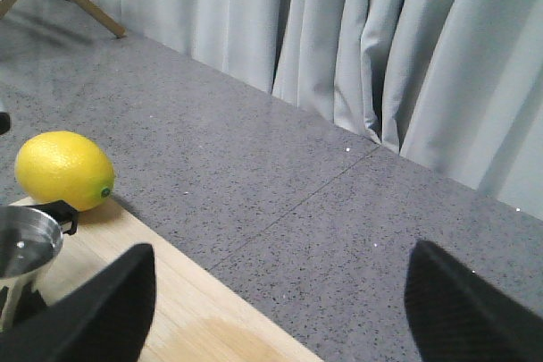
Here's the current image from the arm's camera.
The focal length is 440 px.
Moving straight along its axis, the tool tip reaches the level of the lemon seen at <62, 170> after 22.2 cm.
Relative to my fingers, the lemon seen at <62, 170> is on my left.
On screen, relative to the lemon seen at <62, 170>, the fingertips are lower.
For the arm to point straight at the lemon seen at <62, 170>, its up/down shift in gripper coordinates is 6.2 cm down.
